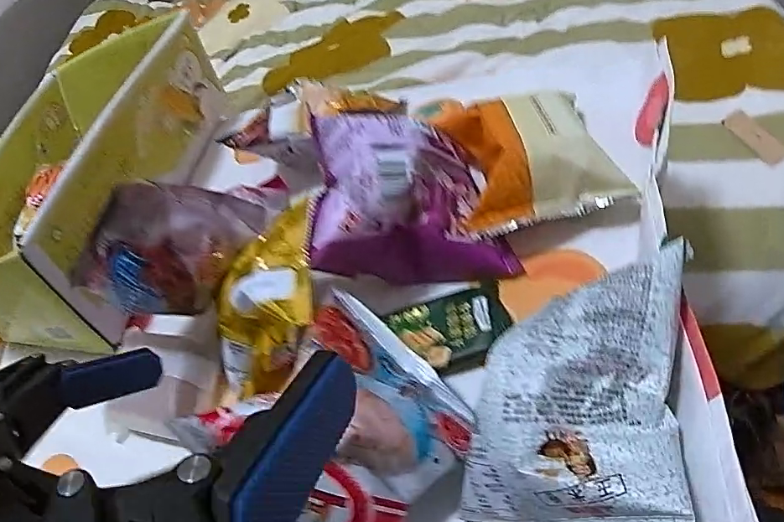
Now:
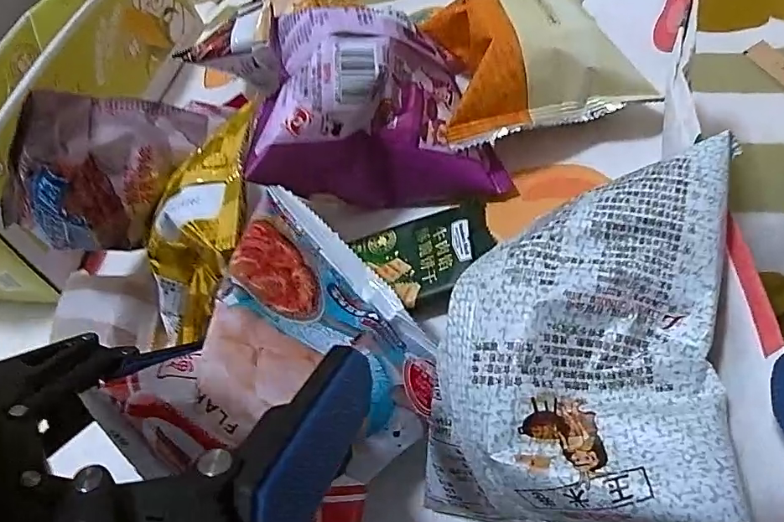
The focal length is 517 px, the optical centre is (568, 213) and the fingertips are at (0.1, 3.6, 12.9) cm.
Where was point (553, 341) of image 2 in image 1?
[558, 392]
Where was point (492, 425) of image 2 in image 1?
[518, 449]
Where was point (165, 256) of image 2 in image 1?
[235, 324]
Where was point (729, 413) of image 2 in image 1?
[682, 439]
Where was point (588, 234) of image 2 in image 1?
[581, 319]
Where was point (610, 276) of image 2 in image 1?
[596, 348]
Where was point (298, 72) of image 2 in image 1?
[344, 178]
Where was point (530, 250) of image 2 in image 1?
[541, 330]
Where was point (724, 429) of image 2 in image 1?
[676, 449]
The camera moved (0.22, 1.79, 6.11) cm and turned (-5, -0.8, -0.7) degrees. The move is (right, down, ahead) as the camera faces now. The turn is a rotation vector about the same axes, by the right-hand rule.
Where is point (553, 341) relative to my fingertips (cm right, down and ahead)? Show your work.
Match in image 1: (558, 392)
Lens distortion: too large to triangulate
Depth by eye ≈ 12.0 cm
Right of the camera = (x − centre x) × depth ÷ focal length = (553 − 568) × 12.0 ÷ 517 = -0.3 cm
Down from the camera = (y − centre y) × depth ÷ focal length = (341 − 213) × 12.0 ÷ 517 = 3.0 cm
Offset = (right, down, depth) − fingertips = (-0.3, 3.0, 12.0) − (0.1, 3.6, 12.9) = (-0.4, -0.6, -0.9) cm
Would the fingertips close on that exact spot? yes
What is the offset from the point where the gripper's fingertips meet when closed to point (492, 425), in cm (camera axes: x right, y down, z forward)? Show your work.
Match in image 1: (518, 449)
Lens distortion: large, but it has little effect on this depth
Without the rotation = (518, 449) rotated by (5, 0.8, 0.7) degrees = (524, 396)
Parallax in x = 524 − 492 = 32 px
Pixels from centre = 524 − 568 = -44 px
Depth = (focal length × move right − pixels from centre × move ahead) ÷ parallax = (517 × 0.22 − (-44) × 6.11) ÷ 32 = (113.74 − (-268.84)) ÷ 32 = 382.58 ÷ 32 = 12.0 cm
Right of the camera ≈ -1.9 cm
Down from the camera ≈ 5.3 cm
Offset = (right, down, depth) − fingertips = (-1.9, 5.3, 12.0) − (0.1, 3.6, 12.9) = (-2.0, 1.7, -0.9) cm
Would the fingertips close on that exact spot? maybe
